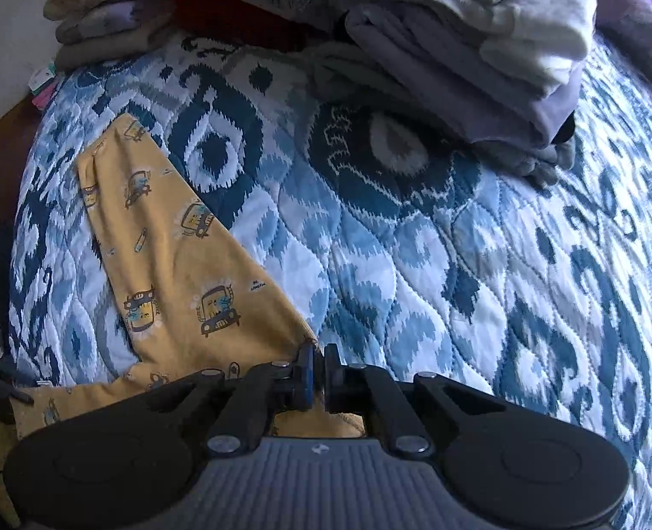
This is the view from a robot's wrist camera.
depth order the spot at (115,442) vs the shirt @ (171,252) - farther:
the shirt @ (171,252)
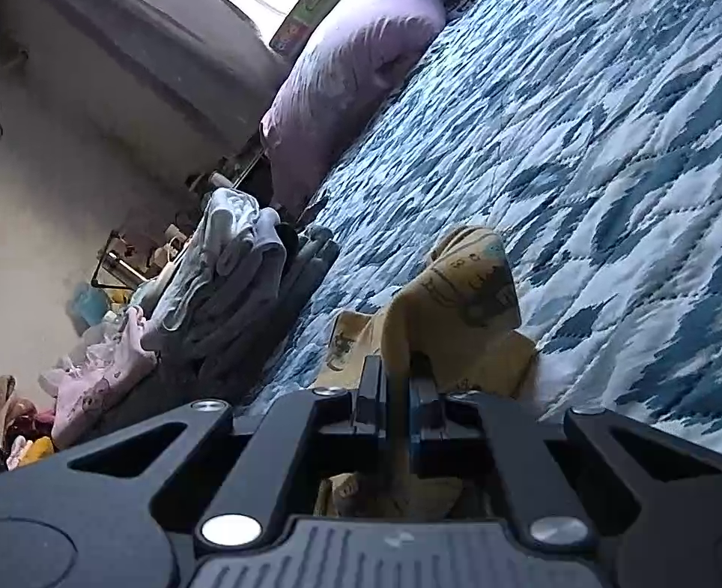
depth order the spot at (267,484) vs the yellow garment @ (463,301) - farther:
the yellow garment @ (463,301)
